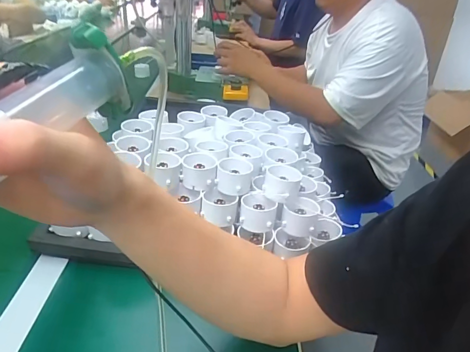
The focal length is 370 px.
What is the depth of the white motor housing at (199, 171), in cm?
52.5
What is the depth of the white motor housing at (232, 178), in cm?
52.3
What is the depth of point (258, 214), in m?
0.489
